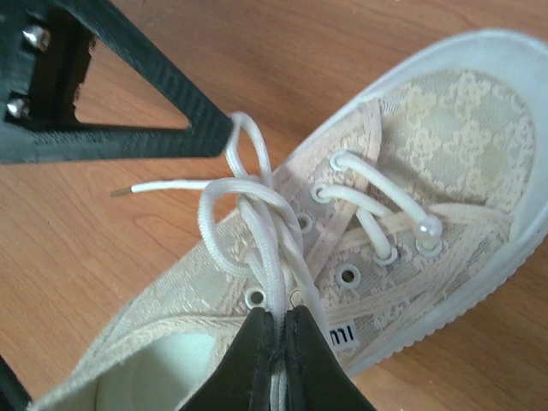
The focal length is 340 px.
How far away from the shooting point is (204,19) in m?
0.236

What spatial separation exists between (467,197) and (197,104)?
10.7 centimetres

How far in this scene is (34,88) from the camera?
0.101 meters

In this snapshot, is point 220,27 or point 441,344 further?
point 220,27

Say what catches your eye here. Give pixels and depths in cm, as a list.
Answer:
- loose crossing (244,193): 11.5 cm

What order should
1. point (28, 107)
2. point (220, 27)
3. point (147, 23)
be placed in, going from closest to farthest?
point (28, 107)
point (220, 27)
point (147, 23)

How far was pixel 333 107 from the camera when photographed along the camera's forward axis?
0.191m

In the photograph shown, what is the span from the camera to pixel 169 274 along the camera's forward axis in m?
0.130

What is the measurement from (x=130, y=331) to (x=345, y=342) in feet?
0.249

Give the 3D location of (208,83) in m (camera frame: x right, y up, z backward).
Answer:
(-0.044, 0.080, -0.221)

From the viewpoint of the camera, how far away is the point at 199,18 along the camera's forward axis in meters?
0.237

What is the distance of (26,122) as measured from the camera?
10.0cm

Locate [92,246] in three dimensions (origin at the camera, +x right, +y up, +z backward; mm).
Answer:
(-119, -27, -218)

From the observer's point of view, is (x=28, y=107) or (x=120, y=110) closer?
(x=28, y=107)

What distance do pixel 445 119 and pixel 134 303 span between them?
0.462 feet

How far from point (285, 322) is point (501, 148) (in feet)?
0.325

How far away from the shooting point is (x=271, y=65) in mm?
210

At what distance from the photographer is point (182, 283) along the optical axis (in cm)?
12.4
